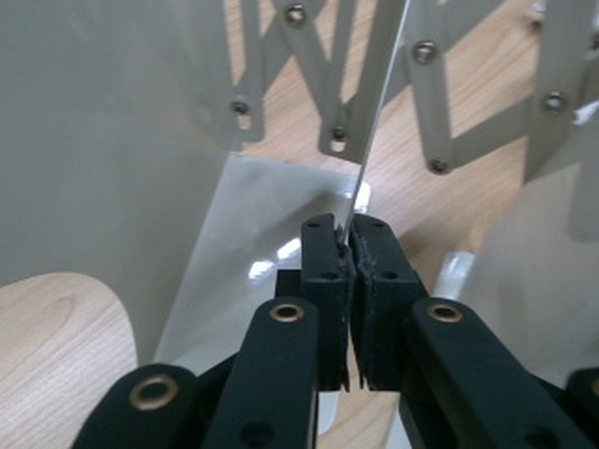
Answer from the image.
Q: Depth of the surface at column 289, row 109 from the viewer?
A: 26.0 cm
Q: Is the separation between the surface at column 498, row 96 and the camera under 70 cm? True or false?
A: true
Q: How far from the camera would you say the surface at column 394, row 109 is?
A: 26.5 cm
Q: What distance is the surface at column 438, row 326 from the camera at?
A: 6.7 cm
Q: The surface at column 394, row 109 is how far from the surface at column 498, row 96?
A: 7.6 cm
Q: Camera-to-surface at column 294, row 330 range?
A: 6.8 cm
Q: Farther one, the surface at column 478, row 395 or the surface at column 450, row 296?
A: the surface at column 450, row 296
